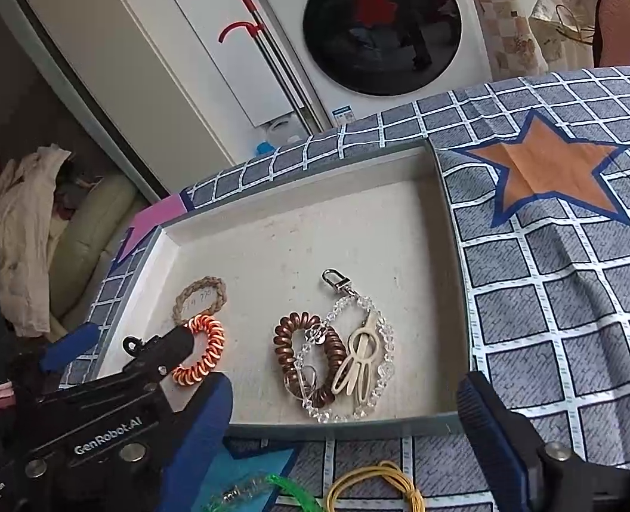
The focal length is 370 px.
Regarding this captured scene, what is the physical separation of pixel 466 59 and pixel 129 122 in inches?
42.45

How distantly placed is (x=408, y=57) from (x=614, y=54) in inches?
26.91

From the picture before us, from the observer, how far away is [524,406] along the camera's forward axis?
5.75 inches

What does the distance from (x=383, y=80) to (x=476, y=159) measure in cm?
97.6

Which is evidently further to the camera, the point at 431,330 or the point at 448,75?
the point at 448,75

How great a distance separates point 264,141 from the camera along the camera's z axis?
1271 mm

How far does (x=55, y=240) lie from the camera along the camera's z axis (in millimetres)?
956

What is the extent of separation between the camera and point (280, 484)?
0.542ft

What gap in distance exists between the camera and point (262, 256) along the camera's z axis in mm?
310

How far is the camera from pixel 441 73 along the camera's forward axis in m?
1.063

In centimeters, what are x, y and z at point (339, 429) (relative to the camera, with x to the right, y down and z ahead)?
(1.1, 8.1, 15.7)

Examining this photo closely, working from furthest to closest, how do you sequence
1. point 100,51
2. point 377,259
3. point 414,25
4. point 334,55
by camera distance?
point 334,55, point 414,25, point 100,51, point 377,259

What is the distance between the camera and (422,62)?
1.041m

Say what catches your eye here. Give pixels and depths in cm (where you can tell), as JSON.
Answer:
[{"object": "orange star", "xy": [550, 170], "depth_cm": 23.5}, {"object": "tray", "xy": [448, 257]}]

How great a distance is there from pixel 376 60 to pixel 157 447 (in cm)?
121.6

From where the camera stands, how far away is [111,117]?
3.041 ft

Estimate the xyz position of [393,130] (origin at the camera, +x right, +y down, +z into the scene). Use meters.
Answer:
(0.080, -0.132, 0.361)

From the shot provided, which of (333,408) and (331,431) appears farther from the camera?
(333,408)
